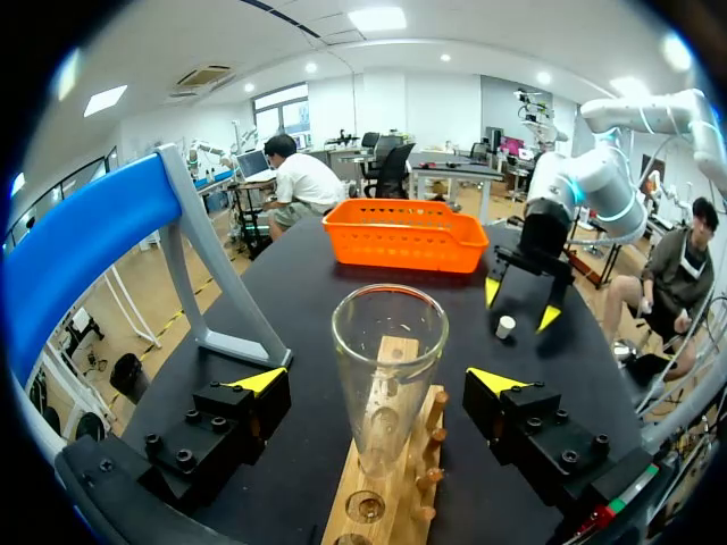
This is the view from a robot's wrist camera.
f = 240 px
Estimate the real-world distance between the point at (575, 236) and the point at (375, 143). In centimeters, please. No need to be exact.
291 cm
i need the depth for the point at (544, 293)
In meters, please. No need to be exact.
0.36 m
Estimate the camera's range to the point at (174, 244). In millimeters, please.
189 mm
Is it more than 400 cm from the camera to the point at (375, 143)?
no
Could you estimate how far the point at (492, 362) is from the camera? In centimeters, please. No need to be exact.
26 cm
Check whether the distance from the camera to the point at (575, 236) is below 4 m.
yes
